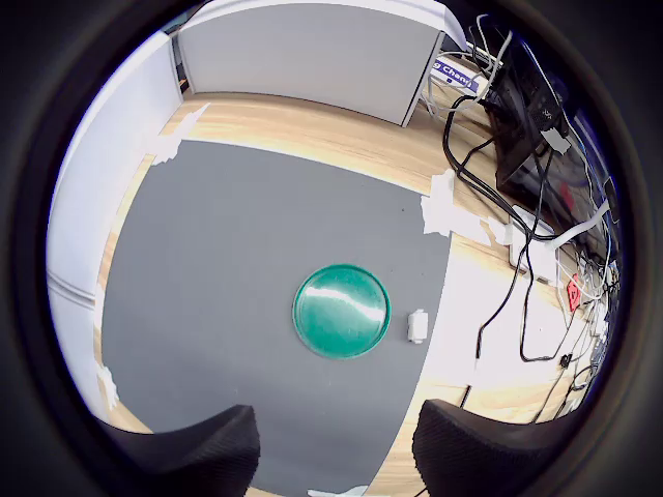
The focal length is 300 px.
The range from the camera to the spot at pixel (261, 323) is ten inches.
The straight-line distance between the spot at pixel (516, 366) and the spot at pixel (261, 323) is twelve inches.
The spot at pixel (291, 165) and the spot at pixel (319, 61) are five inches apart.
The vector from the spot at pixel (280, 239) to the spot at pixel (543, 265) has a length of thirteen inches.
